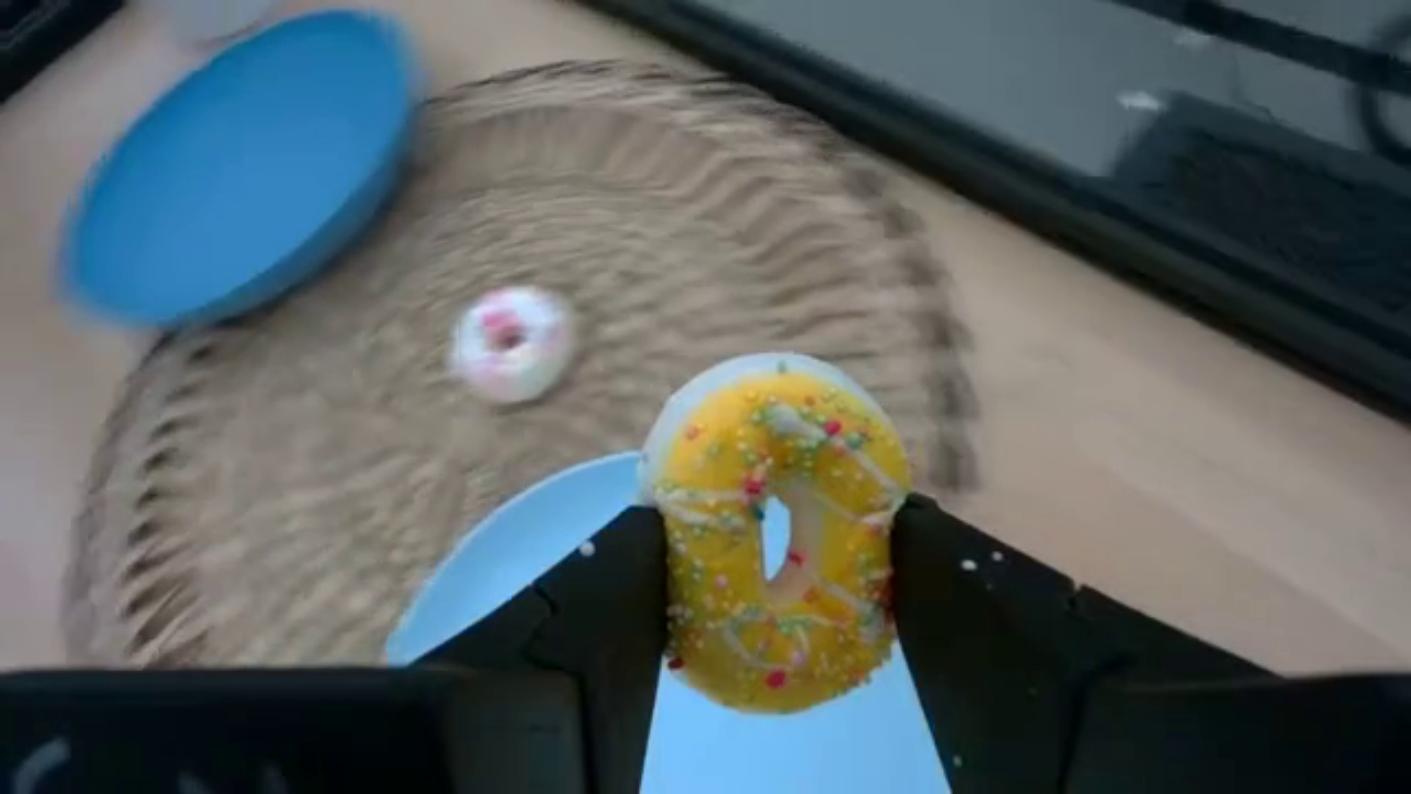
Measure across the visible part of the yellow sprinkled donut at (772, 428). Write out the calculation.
Actual size ≈ 4.9 cm
Edge pixels: (755, 357), (810, 705)
Size in the image = √((810 − 755)² + (705 − 357)²) = 352 px
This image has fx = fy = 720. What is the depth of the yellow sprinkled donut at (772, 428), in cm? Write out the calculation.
Depth = focal length × actual size / size in the image = 720 × 4.9 / 352 = 10.0 cm
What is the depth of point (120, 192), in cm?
36.4
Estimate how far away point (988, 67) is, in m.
0.305
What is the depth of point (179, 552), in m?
0.291
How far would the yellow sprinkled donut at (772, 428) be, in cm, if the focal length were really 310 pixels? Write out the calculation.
Depth = focal length × actual size / size in the image = 310 × 4.9 / 352 = 4.3 cm
